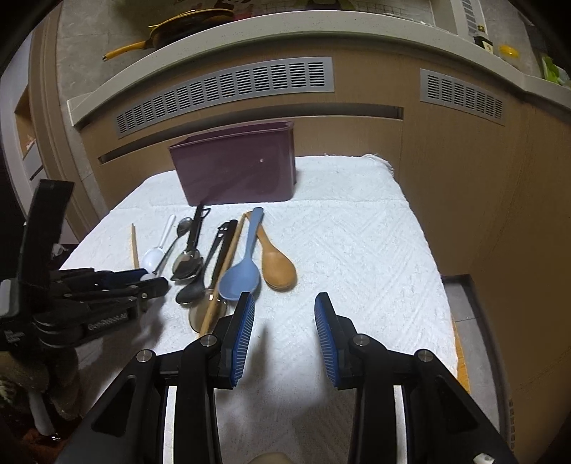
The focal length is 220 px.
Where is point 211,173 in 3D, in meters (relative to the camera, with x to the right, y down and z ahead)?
(-0.106, -0.100, 0.297)

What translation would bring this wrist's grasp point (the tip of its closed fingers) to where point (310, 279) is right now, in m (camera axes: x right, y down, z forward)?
(0.023, -0.002, 0.069)

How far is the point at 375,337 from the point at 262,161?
0.243 meters

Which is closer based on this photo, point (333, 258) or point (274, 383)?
point (274, 383)

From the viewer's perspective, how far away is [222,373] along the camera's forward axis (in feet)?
0.211

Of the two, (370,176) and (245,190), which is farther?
(370,176)

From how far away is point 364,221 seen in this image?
0.840ft

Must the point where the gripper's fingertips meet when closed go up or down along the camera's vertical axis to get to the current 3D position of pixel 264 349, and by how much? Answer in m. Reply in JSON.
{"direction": "down", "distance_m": 0.044}

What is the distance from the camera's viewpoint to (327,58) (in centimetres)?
31.8

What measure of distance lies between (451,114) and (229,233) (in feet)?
1.767

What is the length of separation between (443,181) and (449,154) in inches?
2.97

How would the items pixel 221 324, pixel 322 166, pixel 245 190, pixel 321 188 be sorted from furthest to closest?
pixel 322 166
pixel 321 188
pixel 245 190
pixel 221 324

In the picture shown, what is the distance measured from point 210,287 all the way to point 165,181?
39.5 centimetres

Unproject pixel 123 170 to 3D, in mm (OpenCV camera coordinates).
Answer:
(-502, -225, 525)

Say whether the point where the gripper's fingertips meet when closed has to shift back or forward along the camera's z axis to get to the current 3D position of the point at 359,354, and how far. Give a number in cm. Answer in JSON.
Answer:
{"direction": "back", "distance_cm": 5.8}

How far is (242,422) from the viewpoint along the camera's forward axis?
10.6cm

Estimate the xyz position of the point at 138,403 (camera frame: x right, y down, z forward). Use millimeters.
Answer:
(-44, 49, 42)

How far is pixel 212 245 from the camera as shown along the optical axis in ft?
0.832

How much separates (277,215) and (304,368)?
0.646 feet

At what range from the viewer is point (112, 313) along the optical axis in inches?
4.26

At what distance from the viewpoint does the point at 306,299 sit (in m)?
0.182

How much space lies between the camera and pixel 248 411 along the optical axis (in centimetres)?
11.2

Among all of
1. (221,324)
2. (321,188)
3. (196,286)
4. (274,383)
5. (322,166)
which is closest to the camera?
(221,324)

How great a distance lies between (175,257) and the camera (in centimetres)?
24.4

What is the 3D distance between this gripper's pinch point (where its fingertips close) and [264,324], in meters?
0.051

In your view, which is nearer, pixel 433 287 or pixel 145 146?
pixel 433 287

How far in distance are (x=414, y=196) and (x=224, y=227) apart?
0.465m
